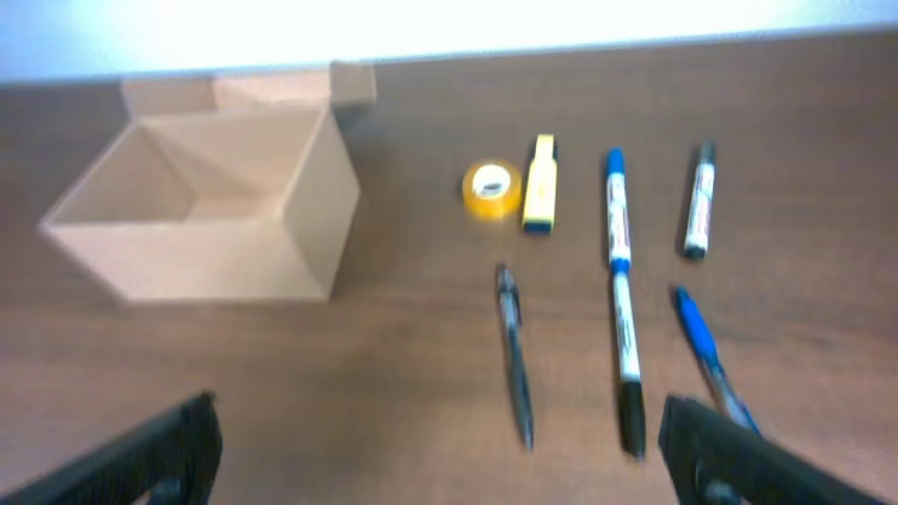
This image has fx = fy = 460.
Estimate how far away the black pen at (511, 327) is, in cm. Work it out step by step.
Physical size: about 13.9 cm
Endpoints: (503, 263), (526, 447)
Apparent size = sqrt((526 - 503)^2 + (447 - 263)^2) = 185 px
Distance = focal length * physical size / apparent size = 460 * 13.9 / 185 = 34.6 cm
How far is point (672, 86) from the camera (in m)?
0.498
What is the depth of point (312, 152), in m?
0.344
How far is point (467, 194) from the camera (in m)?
0.413
